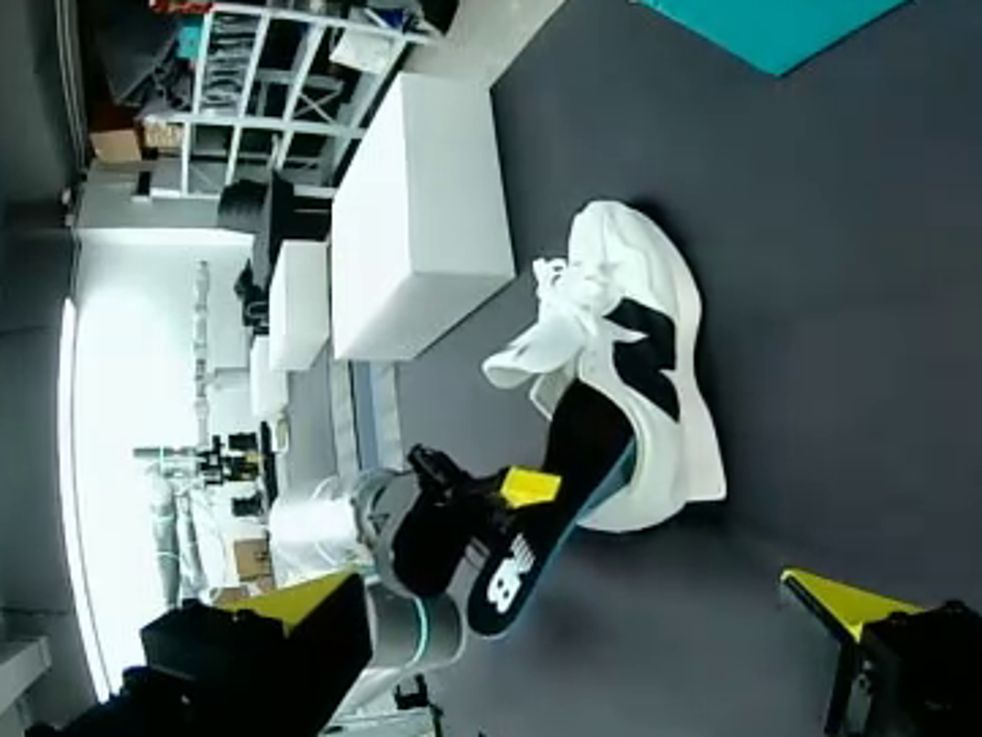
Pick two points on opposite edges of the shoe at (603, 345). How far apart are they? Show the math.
Real size ≈ 23.6 cm
Edges: (550, 261), (699, 498)
Size in pixels = √((699 − 550)² + (498 − 261)²) = 280 px
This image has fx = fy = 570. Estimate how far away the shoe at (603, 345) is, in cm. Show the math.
Depth = focal length × real size ÷ size in pixels = 570 × 23.6 ÷ 280 = 48.0 cm
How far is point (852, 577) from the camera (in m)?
0.35
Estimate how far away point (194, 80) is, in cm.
279.4
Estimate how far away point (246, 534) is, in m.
3.74
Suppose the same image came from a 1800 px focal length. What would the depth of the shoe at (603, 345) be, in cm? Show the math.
Depth = focal length × real size ÷ size in pixels = 1800 × 23.6 ÷ 280 = 151.7 cm
